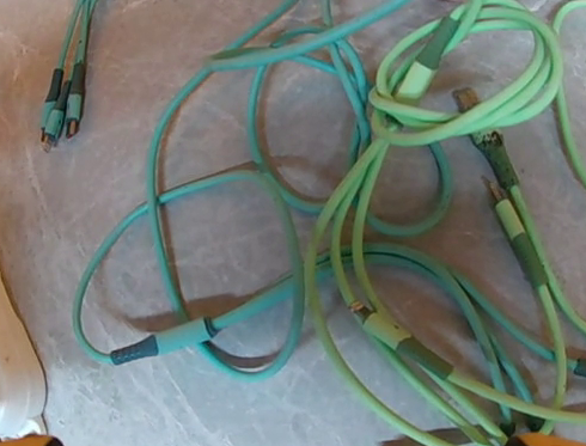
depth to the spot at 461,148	17.2 cm
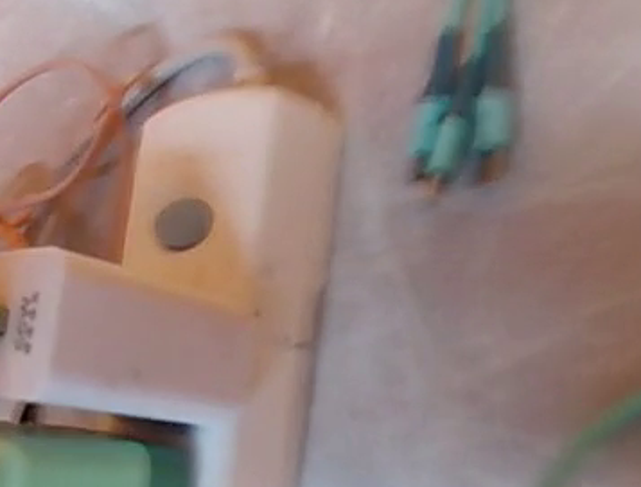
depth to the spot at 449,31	17.9 cm
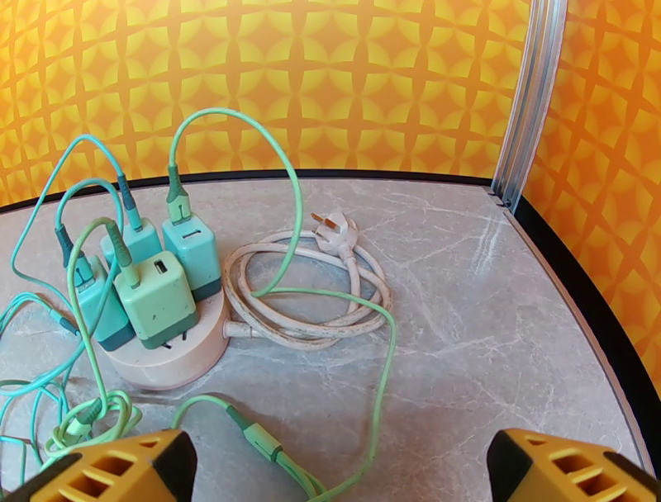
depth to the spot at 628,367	23.1 cm
